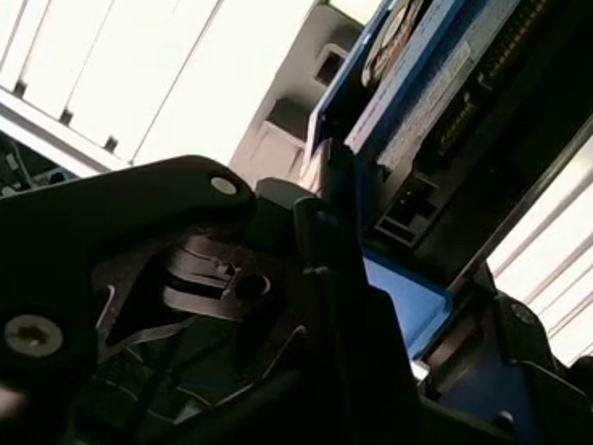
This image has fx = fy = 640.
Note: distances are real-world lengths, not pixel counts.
Query: Distance between the spot at pixel (261, 52) and the spot at pixel (13, 249) please
No need to be exact. Tell me briefly.
Result: Looks like 40 centimeters.
Query: I need to know which is nearer the camera, the spot at pixel (476, 108) or the spot at pixel (261, 52). Tell me briefly.
Result: The spot at pixel (476, 108), I think.
Query: Would you say the spot at pixel (521, 234) lies more than 20 centimeters from where the camera is? Answer yes or no.
Result: yes
Query: Estimate the distance that separates the spot at pixel (476, 108) and the spot at pixel (524, 274). No need to be exact. Tell me briefly.
Result: Looks like 43 centimeters.
Query: Give me the range from the camera to the spot at pixel (94, 124). No need to be exact. Tell me briefly.
Result: The depth is 51 centimeters.
